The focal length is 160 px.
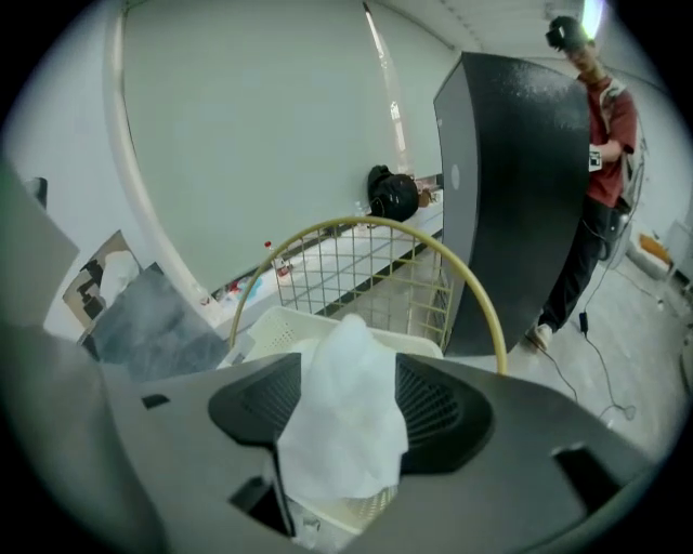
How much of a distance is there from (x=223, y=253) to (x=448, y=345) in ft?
3.796

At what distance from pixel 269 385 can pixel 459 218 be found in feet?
1.888

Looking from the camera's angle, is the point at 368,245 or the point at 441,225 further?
the point at 441,225

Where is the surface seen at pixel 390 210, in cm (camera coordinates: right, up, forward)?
(29.6, 43.7, 105.5)

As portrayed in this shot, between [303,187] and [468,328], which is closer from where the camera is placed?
[468,328]

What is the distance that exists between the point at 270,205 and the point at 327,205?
1.197 ft

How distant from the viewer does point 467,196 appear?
345 millimetres

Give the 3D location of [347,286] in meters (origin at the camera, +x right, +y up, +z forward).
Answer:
(0.000, -0.076, 1.025)

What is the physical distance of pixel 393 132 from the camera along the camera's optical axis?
1.086 metres

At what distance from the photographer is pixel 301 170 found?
0.827 m

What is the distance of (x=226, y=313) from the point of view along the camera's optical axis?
28.61 inches

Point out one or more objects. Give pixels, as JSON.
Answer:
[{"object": "white towel", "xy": [344, 421]}, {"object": "person", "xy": [606, 118]}]

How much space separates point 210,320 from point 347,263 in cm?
81.6

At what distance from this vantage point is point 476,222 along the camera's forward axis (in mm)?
315

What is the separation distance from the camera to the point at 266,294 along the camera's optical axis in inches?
31.00

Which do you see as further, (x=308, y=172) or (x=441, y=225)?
(x=441, y=225)

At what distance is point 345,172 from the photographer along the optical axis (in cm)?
99.8

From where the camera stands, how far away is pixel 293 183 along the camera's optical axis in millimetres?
833
